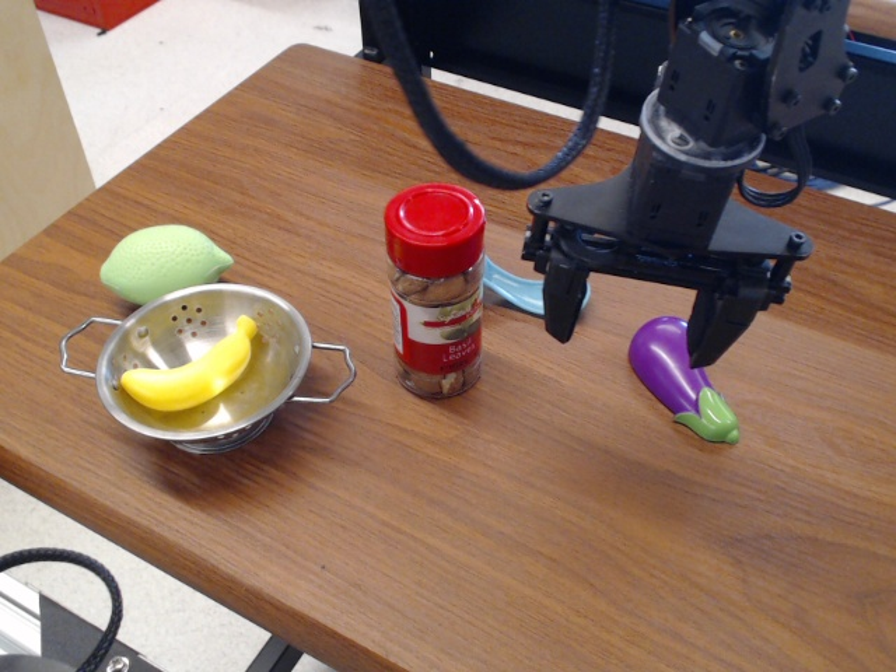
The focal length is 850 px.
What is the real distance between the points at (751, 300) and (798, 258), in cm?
2.2
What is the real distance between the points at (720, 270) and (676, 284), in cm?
1.7
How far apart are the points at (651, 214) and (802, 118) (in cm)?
5.6
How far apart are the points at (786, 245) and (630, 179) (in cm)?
6.1
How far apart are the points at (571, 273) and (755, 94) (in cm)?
9.5
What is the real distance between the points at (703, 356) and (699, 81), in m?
0.128
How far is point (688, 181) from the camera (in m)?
0.278
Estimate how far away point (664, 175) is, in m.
0.278
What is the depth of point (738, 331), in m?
0.327
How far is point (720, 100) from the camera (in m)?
0.248
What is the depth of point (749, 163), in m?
0.264
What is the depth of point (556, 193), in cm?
31.4
